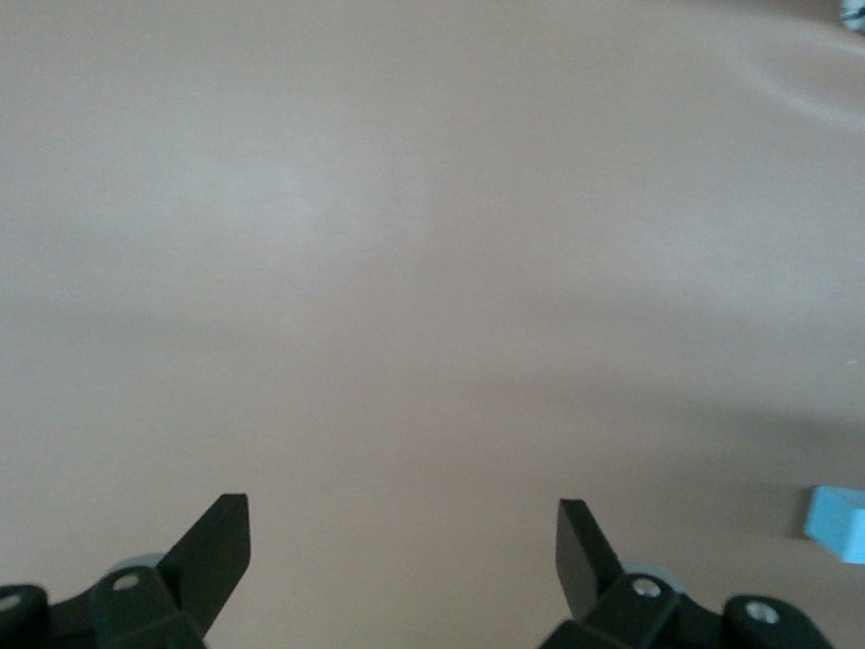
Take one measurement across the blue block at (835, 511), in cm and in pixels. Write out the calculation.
Real size ~ 7.0 cm
Opposite edges: (835, 487), (835, 553)
Size in the image = 553 - 487 = 66 px
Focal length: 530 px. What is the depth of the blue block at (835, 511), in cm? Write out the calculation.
Distance from the camera = focal length * real size / size in the image = 530 * 7.0 / 66 = 56.2 cm
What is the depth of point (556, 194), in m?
0.559
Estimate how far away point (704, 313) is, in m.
0.568
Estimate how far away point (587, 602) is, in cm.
12.0
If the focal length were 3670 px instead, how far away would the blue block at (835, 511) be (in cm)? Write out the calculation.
Distance from the camera = focal length * real size / size in the image = 3670 * 7.0 / 66 = 389.2 cm
